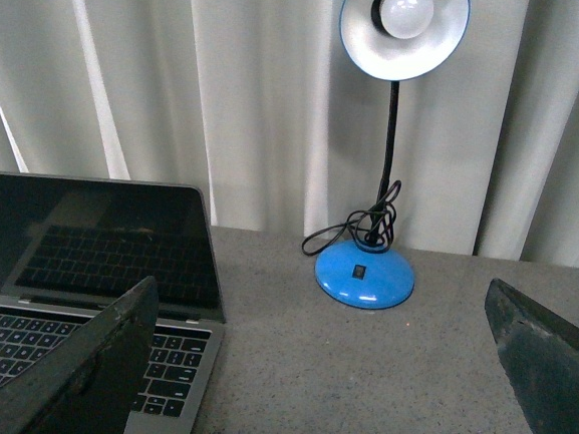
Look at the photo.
Along the camera's viewing axis, the blue desk lamp @ [406, 5] is 36.3 cm out.
Along the camera's viewing axis, the laptop @ [58, 246] is 42.6 cm out.
Horizontally, the blue desk lamp @ [406, 5] is offset from the gripper to the right.
Relative to the end effector, the laptop @ [58, 246] falls on the left.
